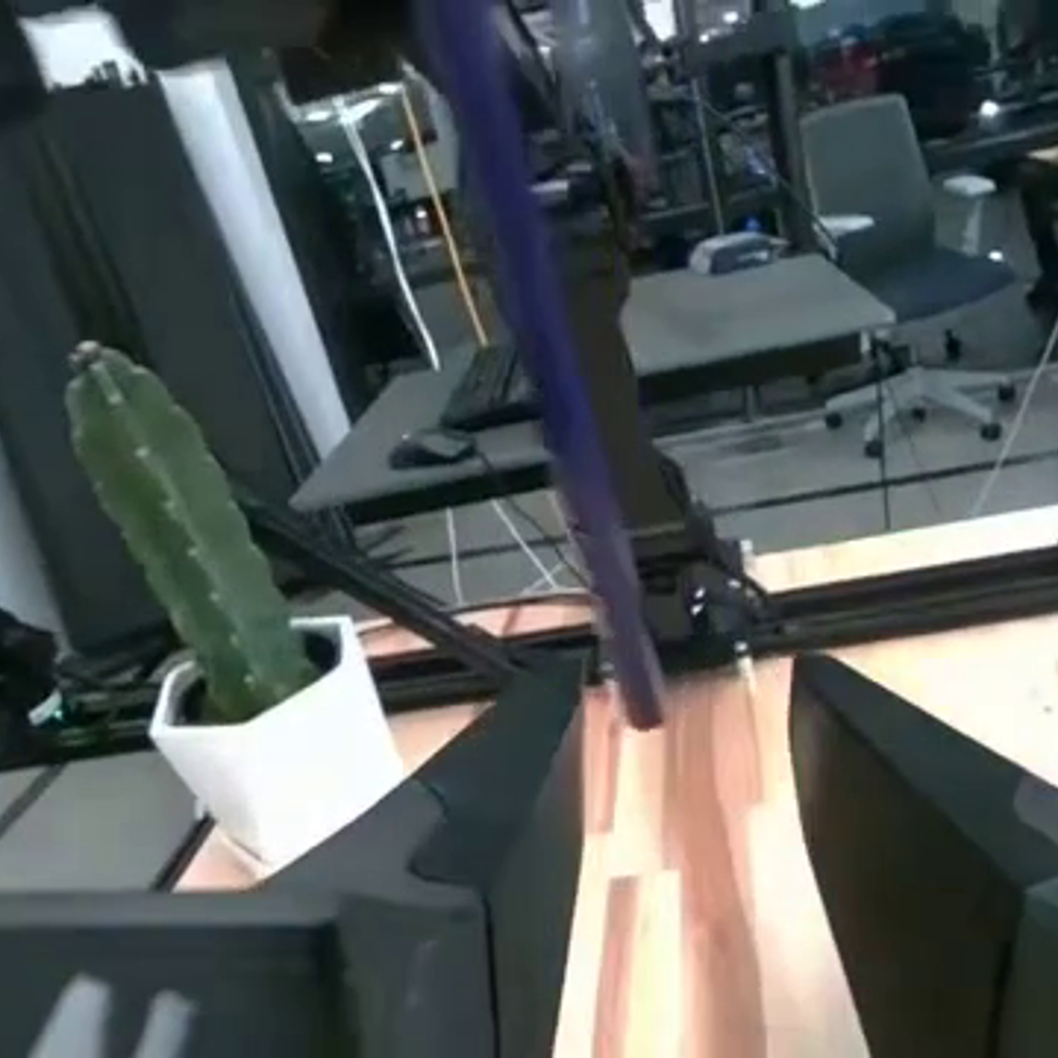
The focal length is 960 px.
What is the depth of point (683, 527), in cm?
72.2
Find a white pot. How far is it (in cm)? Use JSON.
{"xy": [286, 774], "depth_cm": 59.8}
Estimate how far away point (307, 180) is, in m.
3.748
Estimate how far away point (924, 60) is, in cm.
345.0
